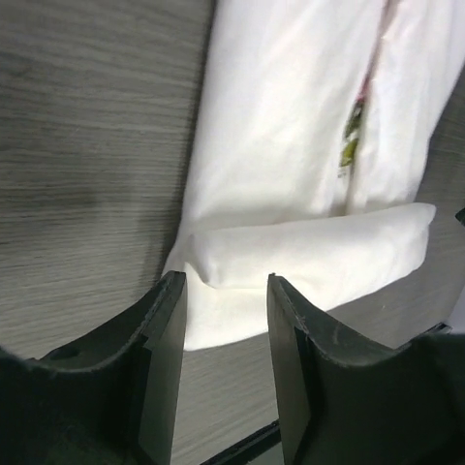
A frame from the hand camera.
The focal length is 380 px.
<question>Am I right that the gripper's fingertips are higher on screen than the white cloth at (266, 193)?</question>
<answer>No.</answer>
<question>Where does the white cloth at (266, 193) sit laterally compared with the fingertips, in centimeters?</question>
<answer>That's 2.2 cm right.</answer>
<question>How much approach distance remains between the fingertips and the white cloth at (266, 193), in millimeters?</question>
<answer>I'd say 75 mm.</answer>
